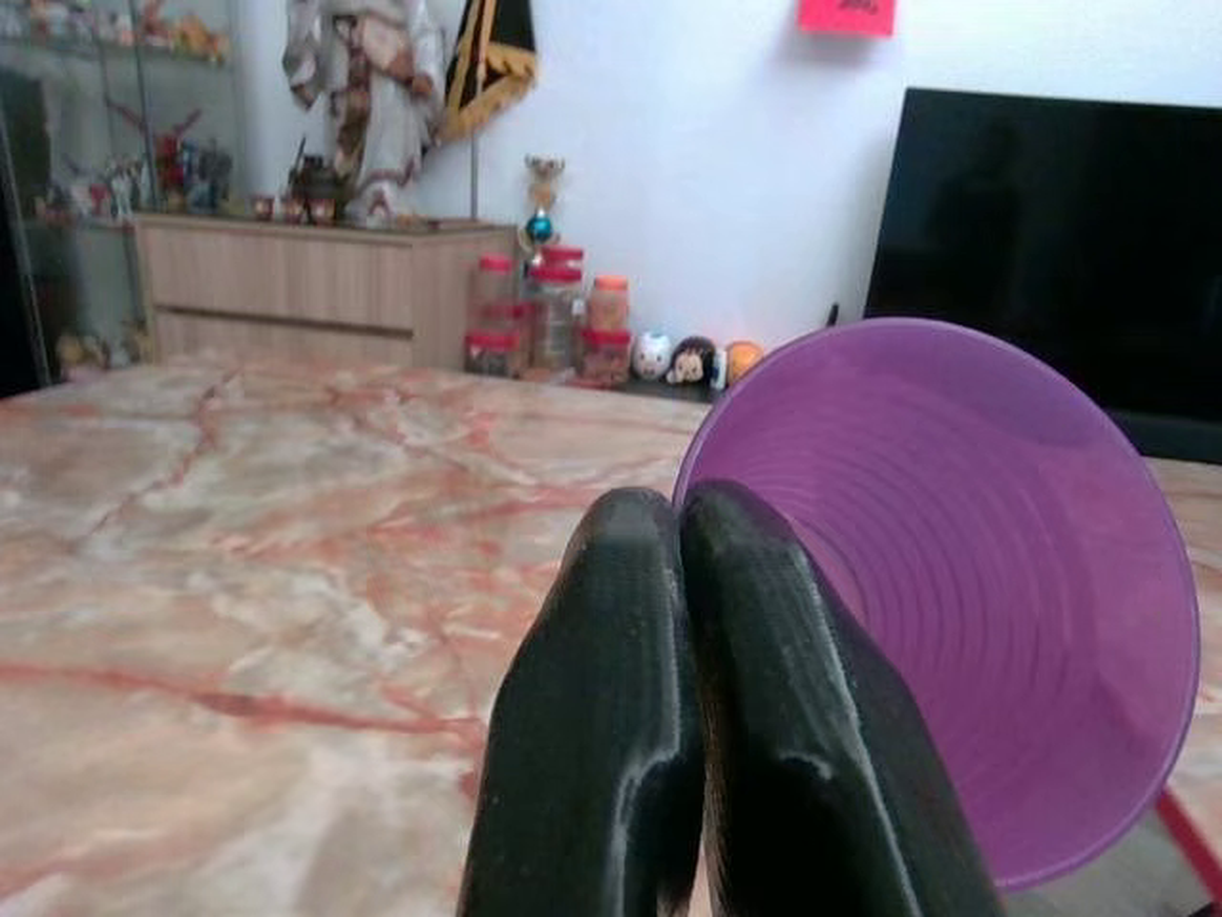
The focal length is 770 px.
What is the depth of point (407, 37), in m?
1.610
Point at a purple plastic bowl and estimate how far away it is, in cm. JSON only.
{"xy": [982, 516], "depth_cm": 13.7}
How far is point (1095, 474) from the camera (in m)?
0.117
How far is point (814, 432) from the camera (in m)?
0.144
